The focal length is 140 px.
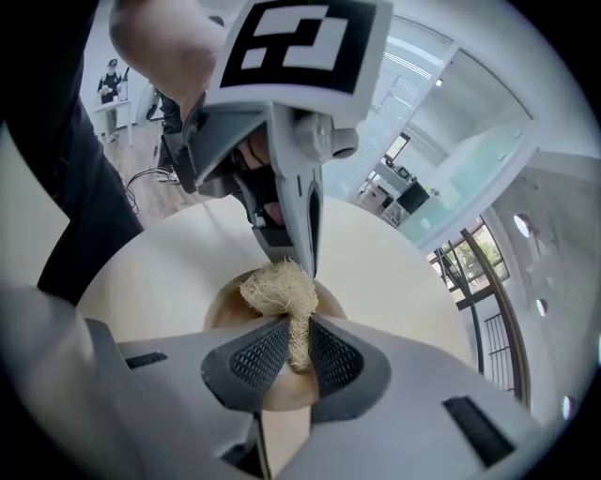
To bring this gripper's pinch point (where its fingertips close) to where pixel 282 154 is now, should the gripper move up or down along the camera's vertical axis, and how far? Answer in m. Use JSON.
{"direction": "up", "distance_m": 0.104}

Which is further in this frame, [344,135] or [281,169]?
[344,135]

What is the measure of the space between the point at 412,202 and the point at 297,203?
2699 millimetres

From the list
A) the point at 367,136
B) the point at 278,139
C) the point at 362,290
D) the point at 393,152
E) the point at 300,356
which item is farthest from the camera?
the point at 393,152

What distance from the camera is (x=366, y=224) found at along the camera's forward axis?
38.5 cm

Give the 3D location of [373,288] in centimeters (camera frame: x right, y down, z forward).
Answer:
(13.4, 8.3, 24.0)

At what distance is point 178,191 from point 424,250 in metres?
2.549

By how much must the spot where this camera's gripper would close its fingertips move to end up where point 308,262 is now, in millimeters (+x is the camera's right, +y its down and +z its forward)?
(14, -37, 19)

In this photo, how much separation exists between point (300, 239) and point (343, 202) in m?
0.354

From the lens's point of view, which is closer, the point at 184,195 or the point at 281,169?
the point at 281,169

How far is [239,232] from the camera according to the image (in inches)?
7.98

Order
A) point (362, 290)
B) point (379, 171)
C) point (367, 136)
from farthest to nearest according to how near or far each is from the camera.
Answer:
1. point (379, 171)
2. point (367, 136)
3. point (362, 290)

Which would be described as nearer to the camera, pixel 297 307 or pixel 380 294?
pixel 297 307

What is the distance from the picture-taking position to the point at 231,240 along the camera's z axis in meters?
0.190

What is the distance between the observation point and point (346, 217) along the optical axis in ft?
1.172

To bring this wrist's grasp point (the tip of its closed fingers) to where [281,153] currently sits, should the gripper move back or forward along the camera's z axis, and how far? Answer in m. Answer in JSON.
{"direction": "back", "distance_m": 0.036}

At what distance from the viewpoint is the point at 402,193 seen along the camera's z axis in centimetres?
205.1

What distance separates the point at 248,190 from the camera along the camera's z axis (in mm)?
99

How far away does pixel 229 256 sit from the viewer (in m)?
0.175

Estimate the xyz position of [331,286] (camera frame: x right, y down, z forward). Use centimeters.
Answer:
(4.7, 6.5, 20.7)

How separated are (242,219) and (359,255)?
234mm

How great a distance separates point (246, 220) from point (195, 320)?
0.522 feet

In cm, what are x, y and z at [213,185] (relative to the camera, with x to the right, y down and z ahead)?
(-7.8, -5.3, 10.9)

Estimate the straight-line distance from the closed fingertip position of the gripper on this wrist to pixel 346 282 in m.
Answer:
0.143

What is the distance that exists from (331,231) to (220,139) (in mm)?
256

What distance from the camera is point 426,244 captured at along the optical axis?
3.805 ft

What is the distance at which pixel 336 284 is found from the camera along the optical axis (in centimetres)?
21.3
